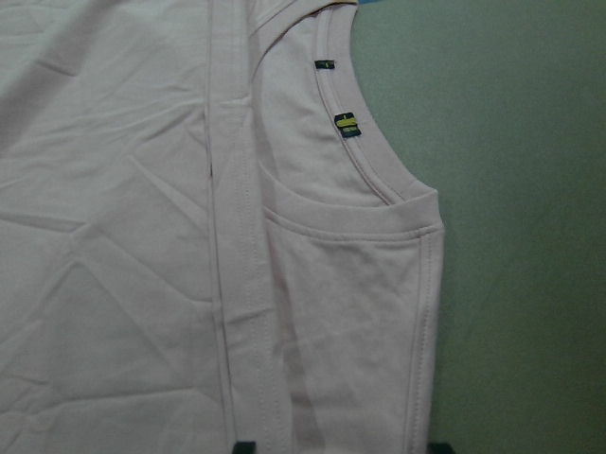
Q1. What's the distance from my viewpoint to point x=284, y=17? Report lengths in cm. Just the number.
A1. 29.4

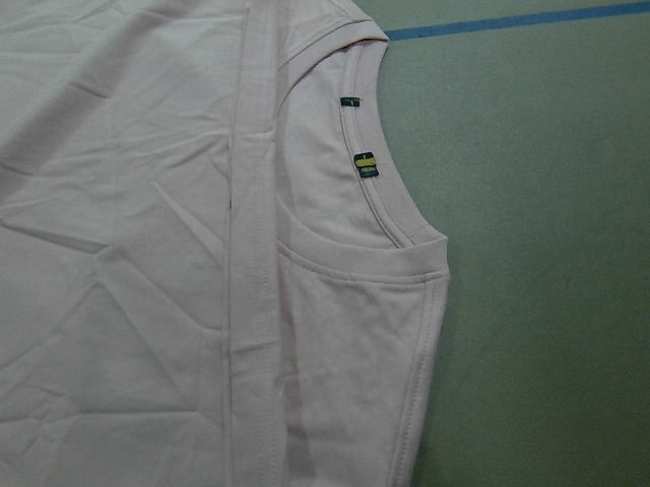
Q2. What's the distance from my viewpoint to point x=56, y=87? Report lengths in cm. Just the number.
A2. 31.3

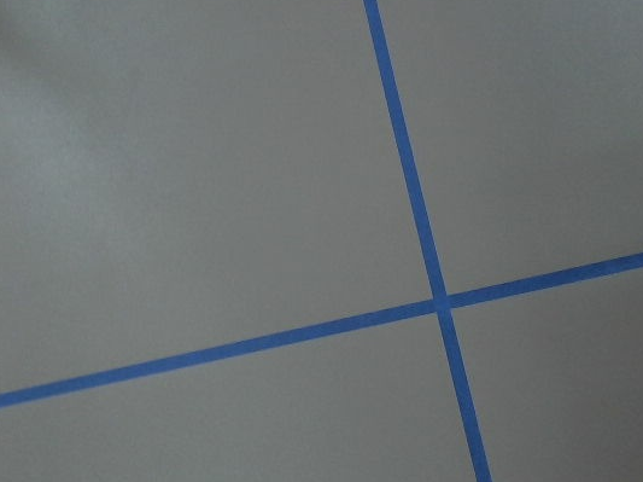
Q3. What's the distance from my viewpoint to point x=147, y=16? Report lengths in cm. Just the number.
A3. 46.0

